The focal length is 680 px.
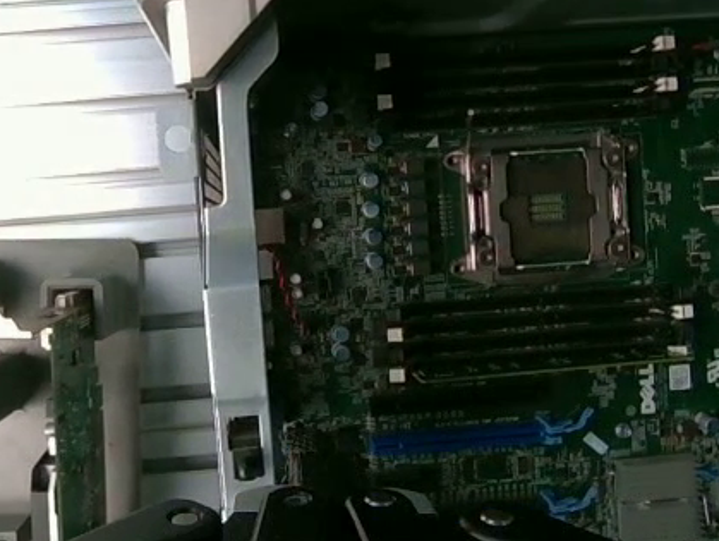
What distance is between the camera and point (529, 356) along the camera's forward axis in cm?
36.4

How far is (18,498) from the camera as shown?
0.35 meters

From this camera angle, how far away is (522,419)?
0.37 metres

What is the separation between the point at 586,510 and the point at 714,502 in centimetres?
7.0

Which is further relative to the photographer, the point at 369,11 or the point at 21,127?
the point at 21,127

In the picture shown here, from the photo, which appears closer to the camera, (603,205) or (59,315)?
(59,315)

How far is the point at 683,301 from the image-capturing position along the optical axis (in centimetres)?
35.8

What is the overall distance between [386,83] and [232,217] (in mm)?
160

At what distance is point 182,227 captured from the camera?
1.177 ft

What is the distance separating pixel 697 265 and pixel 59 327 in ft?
1.05

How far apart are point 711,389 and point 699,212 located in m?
0.09

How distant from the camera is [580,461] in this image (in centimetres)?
37.4

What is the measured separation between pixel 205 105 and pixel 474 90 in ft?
0.60

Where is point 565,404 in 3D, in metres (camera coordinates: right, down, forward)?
(0.107, 0.070, 0.371)

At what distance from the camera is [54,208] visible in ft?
1.15

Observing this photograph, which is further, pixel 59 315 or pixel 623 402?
pixel 623 402

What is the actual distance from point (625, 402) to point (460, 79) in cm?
19.1

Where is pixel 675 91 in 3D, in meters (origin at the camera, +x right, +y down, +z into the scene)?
(0.155, -0.089, 0.349)

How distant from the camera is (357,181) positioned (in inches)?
13.75

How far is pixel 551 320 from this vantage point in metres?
0.36

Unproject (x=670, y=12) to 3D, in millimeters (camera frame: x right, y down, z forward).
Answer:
(154, -129, 351)
